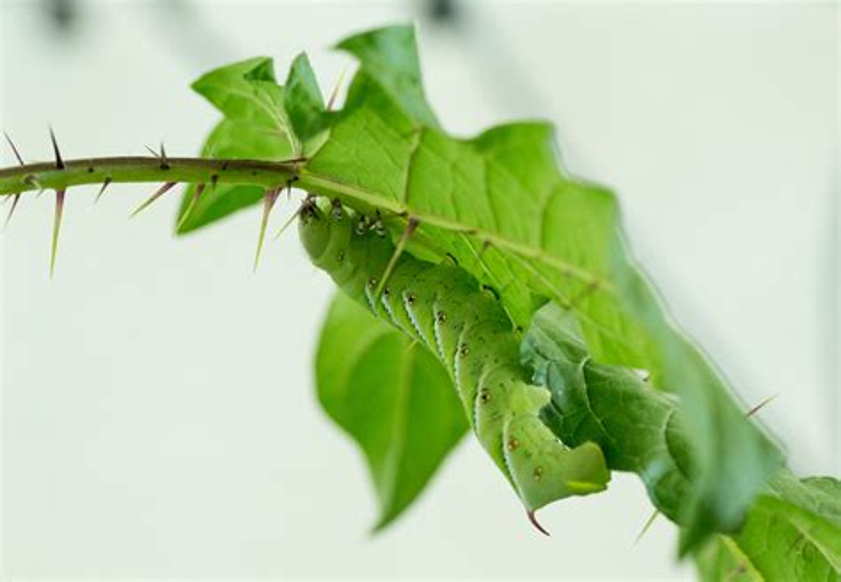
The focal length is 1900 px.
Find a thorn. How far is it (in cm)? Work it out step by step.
Location: (57, 226)
Edge pixels: (50, 277), (61, 188)
Span in pixels = √((61 − 50)² + (277 − 188)²) = 90 px
Actual span ≈ 1.5 cm
Depth = focal length × actual span ÷ span in pixels = 1900 × 1.5 ÷ 90 = 31.7 cm
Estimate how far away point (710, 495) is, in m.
0.266
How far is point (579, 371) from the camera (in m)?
0.317
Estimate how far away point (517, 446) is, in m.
0.354
